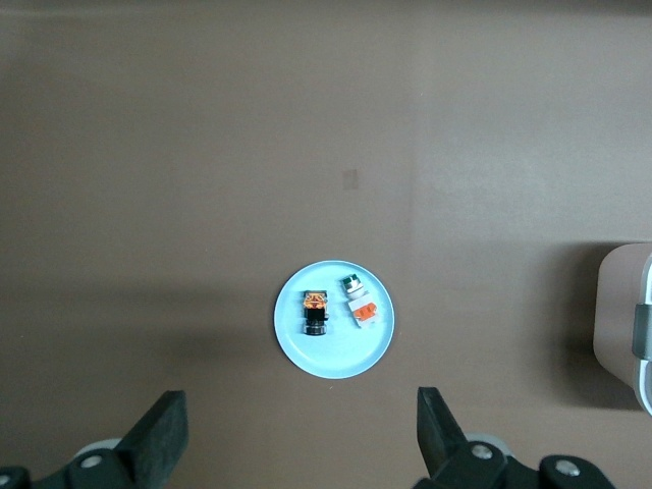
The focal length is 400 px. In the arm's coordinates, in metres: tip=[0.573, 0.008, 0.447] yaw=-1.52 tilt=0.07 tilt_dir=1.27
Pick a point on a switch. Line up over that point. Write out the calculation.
Switch: at (315, 311)
Going straight down, the gripper lands at: (343, 270)
Gap right in the image ≈ -0.042 m
Gap up in the image ≈ -0.059 m
Image right, in the arm's axes = (cos(yaw), sin(yaw)) = (cos(-1.52), sin(-1.52)) = (0.051, -0.999)
Image up, in the arm's axes = (-sin(yaw), cos(yaw)) = (0.999, 0.051)
Move = gap right × image right + gap up × image up = -0.042 × (0.051, -0.999) + (-0.059) × (0.999, 0.051) = (-0.061, 0.039) m
New position = tip + move = (0.573, 0.008) + (-0.061, 0.039) = (0.512, 0.047) m
Length of the move = √((-0.061)² + 0.039²) = 0.072 m
Already lined up (within 0.02 m)? 0.072 ≥ 0.02, so no
